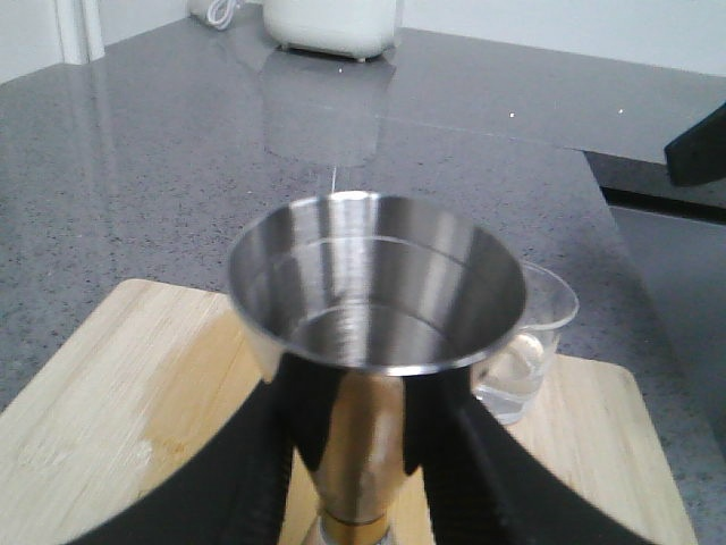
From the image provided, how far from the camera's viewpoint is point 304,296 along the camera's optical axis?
105 mm

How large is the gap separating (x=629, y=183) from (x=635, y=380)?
41.1cm

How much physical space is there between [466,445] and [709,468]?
24.6 cm

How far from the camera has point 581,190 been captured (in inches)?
21.65

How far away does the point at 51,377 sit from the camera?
24.2 cm

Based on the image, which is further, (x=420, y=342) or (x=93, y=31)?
(x=93, y=31)

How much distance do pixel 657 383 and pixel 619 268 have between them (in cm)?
12.7

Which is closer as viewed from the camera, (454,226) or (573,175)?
(454,226)

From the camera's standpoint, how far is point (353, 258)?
0.107 metres

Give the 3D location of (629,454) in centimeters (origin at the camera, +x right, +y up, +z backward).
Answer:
(11.5, -8.9, -24.6)

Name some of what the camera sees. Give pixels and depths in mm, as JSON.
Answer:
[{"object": "white appliance", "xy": [331, 23], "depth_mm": 819}]

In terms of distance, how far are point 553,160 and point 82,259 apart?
1.547 feet

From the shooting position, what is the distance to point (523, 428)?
0.251m

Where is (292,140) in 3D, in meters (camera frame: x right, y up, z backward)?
(-0.073, 0.111, -0.567)

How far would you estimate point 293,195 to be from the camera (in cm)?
45.9

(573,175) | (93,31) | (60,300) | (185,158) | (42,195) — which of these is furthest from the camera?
(93,31)

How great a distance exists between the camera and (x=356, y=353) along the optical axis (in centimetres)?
11.2

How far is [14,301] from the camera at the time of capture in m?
0.307
